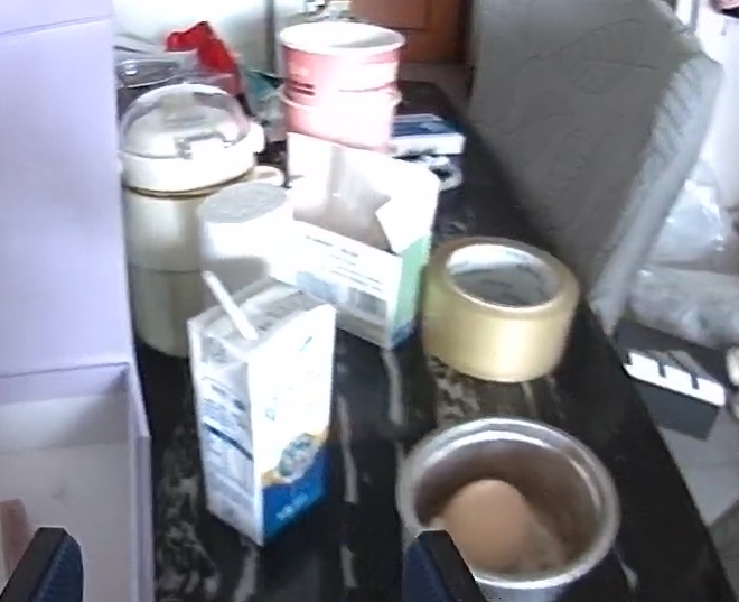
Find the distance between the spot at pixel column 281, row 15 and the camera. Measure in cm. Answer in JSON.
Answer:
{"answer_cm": 93.2}
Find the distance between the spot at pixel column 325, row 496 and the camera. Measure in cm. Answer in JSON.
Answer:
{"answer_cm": 35.3}
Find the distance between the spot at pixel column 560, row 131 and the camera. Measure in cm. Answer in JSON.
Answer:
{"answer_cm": 68.9}
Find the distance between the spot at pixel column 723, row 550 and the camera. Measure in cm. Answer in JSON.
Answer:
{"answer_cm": 47.0}
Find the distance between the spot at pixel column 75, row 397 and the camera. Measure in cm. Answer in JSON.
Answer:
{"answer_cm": 34.2}
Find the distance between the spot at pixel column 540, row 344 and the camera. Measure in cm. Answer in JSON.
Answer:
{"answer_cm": 43.3}
